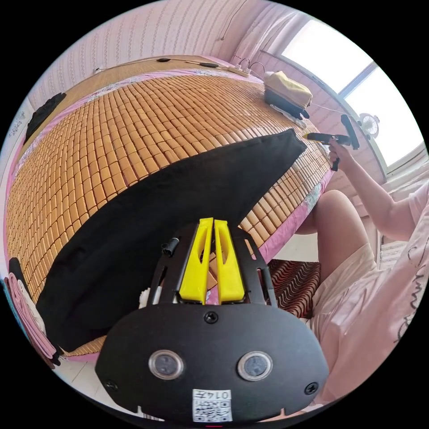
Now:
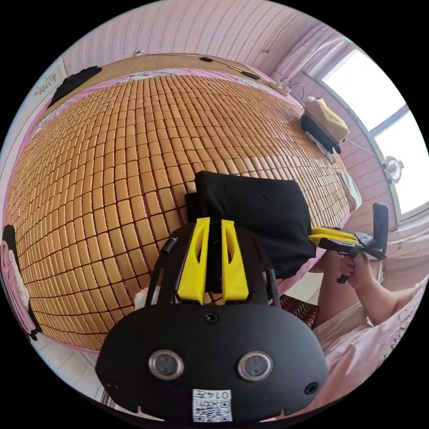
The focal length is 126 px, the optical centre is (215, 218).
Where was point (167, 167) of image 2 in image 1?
[144, 159]
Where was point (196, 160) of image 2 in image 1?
[167, 149]
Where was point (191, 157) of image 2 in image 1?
[162, 148]
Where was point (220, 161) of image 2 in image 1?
[188, 145]
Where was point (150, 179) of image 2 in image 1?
[131, 172]
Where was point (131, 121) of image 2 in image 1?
[105, 132]
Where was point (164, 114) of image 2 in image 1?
[132, 118]
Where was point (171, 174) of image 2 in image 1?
[148, 165]
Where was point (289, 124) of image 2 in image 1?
[252, 102]
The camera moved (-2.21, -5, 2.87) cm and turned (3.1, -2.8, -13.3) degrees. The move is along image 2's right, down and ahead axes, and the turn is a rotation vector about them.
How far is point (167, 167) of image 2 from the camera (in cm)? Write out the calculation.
In image 1: (144, 159)
Lens distortion: too large to triangulate
Estimated depth ≈ 22.3 cm
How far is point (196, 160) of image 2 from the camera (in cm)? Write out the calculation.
In image 1: (167, 149)
Lens distortion: too large to triangulate
Estimated depth ≈ 24.6 cm
